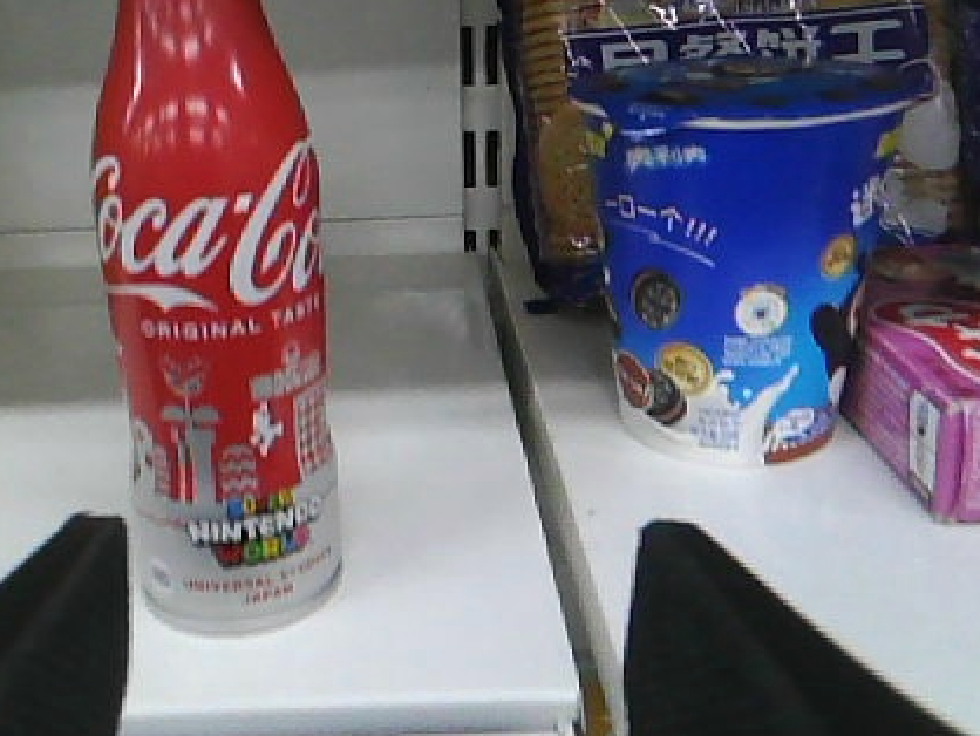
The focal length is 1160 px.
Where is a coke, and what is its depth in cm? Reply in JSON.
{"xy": [205, 160], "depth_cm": 24.5}
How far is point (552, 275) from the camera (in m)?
0.479
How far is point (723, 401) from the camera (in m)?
0.341
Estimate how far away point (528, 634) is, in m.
0.275
